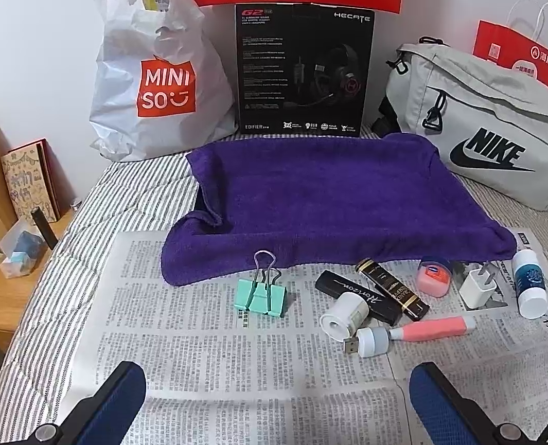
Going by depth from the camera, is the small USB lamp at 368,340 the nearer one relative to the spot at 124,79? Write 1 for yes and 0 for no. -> 1
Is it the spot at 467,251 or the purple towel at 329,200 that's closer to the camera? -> That would be the spot at 467,251.
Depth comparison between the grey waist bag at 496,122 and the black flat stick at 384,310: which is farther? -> The grey waist bag is farther.
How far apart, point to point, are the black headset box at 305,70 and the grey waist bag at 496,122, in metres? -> Roughly 0.309m.
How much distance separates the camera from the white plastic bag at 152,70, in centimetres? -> It's roughly 39.2cm from the lens.
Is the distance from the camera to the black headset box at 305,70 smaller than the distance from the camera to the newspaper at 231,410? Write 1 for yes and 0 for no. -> 0
